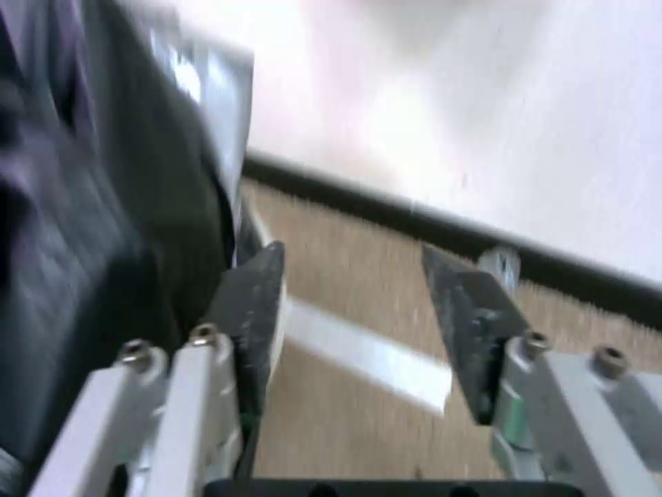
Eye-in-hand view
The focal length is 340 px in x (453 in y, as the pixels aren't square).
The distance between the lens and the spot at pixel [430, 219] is 0.575 metres.
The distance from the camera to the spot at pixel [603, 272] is 0.494 metres.
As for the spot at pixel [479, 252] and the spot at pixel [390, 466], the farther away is the spot at pixel [479, 252].
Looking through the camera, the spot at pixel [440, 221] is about 0.565 metres away.
